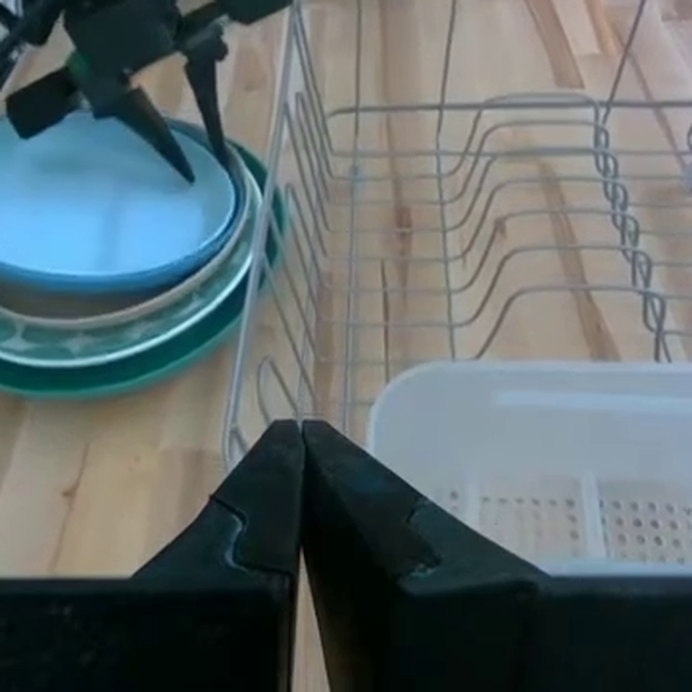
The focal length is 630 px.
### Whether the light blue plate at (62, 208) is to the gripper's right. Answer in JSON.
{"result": false}

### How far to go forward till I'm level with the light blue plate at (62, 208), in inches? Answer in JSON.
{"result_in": 12.8}

